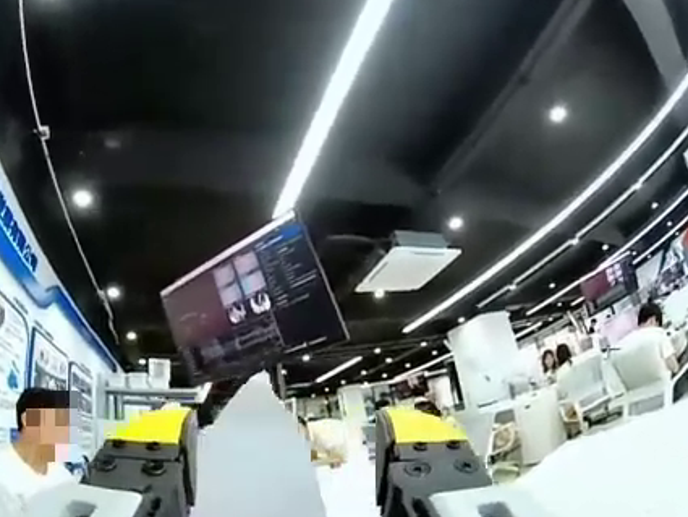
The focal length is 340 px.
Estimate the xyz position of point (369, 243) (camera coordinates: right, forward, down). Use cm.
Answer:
(28.3, 369.5, -15.7)

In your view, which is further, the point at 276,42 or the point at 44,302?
the point at 44,302

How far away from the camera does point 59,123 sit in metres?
1.614

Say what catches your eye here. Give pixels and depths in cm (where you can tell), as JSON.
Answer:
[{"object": "hanging monitor", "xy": [254, 300], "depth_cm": 90.5}, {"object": "table", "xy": [674, 482]}, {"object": "seated person", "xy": [34, 457]}]

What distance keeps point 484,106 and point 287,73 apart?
63.48 inches

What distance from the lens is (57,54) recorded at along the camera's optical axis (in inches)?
48.22

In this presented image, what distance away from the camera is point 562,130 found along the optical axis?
8.944 ft

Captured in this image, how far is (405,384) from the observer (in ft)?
15.488

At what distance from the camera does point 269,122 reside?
7.297 ft

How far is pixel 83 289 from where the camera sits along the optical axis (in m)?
3.171

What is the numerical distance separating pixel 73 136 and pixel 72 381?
8.239ft

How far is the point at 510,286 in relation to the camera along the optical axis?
5426mm

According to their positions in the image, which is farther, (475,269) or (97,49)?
(475,269)

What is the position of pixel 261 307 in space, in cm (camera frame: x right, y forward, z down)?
(-22.1, 89.5, 13.2)

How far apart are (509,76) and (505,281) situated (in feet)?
12.530

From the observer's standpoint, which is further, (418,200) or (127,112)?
(418,200)

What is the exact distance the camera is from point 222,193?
2670 mm

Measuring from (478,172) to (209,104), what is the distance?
2.478 metres
